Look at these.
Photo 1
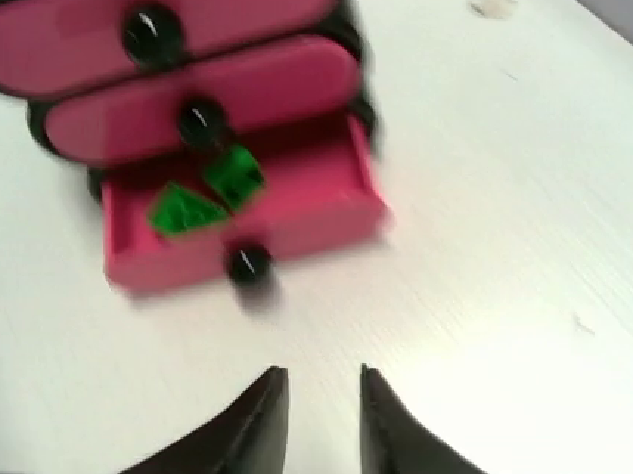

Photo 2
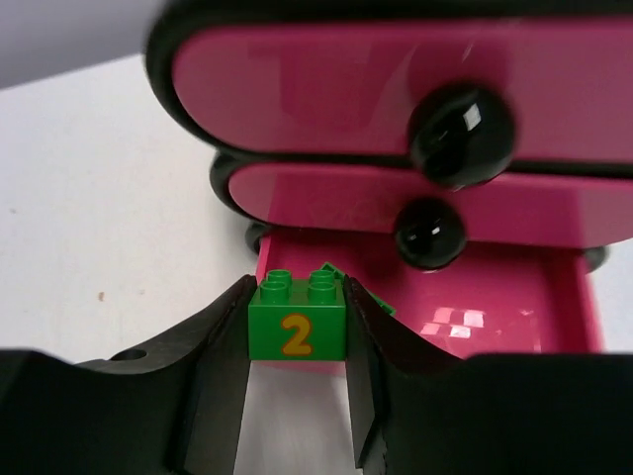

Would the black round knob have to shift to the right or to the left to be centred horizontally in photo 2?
left
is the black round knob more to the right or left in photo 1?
left
